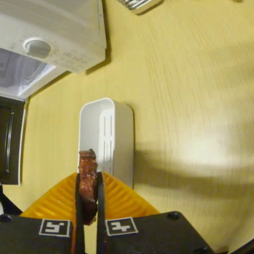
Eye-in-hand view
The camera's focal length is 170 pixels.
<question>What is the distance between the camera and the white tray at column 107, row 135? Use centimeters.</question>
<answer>About 24.9 centimeters</answer>
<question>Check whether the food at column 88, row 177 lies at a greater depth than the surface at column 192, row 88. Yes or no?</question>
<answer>No</answer>
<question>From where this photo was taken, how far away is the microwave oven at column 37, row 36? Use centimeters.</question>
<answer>About 18.4 centimeters</answer>
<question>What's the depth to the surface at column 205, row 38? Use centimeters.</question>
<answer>About 18.7 centimeters</answer>
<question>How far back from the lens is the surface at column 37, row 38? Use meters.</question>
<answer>About 0.187 meters</answer>
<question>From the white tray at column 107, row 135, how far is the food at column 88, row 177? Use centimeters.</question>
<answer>About 13.2 centimeters</answer>
